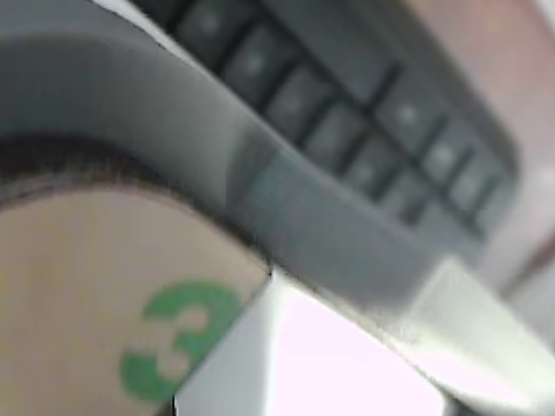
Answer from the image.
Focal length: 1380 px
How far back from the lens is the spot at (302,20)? 23.2 inches.
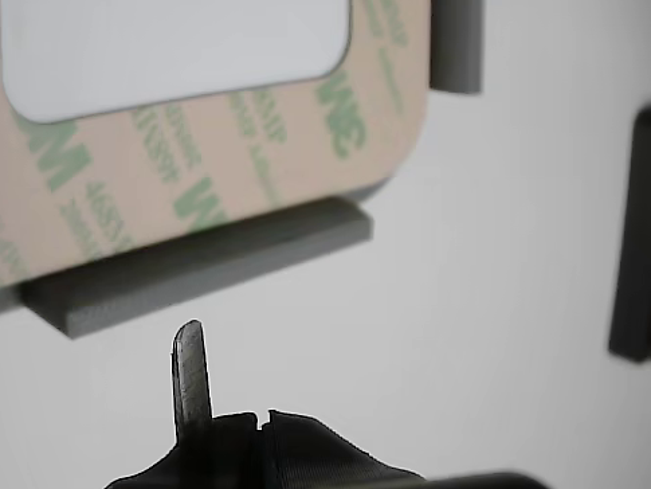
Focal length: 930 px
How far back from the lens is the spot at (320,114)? 9.2 inches.
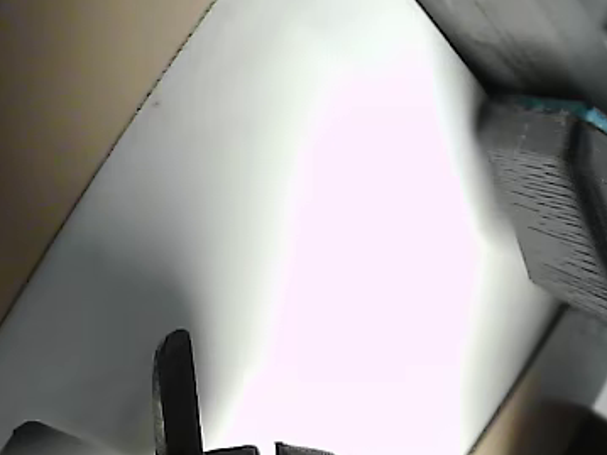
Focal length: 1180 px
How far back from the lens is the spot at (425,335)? 6.4 inches.
